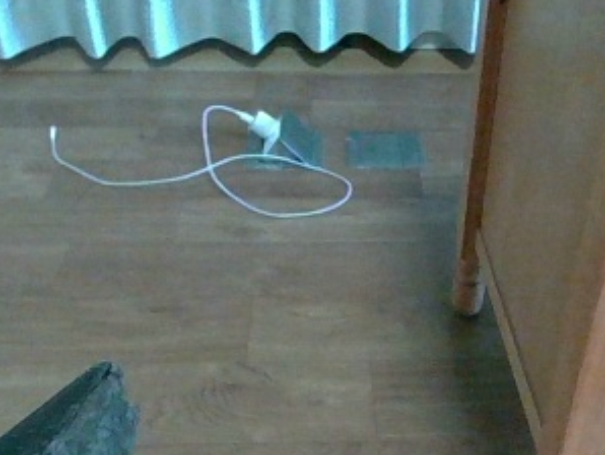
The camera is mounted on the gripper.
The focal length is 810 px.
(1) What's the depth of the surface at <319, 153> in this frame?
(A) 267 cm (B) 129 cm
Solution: (B) 129 cm
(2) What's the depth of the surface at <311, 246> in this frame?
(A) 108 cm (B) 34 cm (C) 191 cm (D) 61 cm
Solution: (A) 108 cm
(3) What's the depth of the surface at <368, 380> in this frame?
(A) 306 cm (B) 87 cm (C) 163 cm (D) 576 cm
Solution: (B) 87 cm
